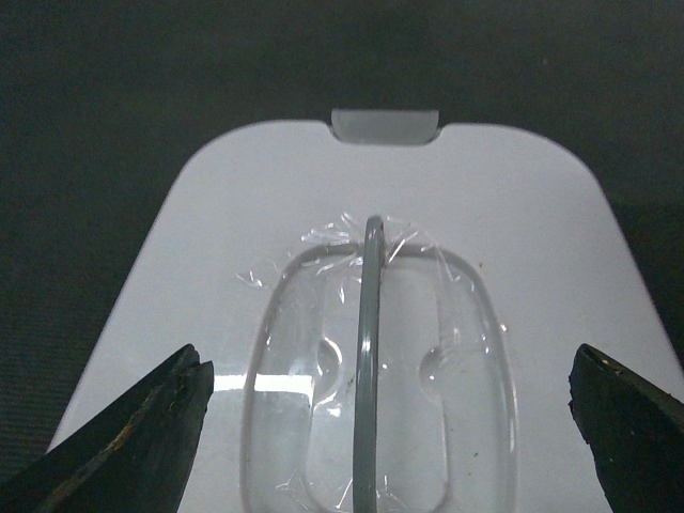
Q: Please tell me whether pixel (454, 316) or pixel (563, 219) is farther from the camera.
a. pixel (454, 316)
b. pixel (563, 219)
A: b
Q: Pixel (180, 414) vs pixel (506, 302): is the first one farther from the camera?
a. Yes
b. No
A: b
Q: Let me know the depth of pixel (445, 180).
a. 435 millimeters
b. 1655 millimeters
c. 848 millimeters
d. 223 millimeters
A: d
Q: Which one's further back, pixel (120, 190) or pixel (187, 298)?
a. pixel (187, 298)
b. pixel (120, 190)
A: b
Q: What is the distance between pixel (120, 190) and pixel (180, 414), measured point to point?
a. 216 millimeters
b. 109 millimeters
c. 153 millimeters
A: a
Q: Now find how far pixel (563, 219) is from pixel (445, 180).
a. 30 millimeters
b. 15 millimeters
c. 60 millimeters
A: c
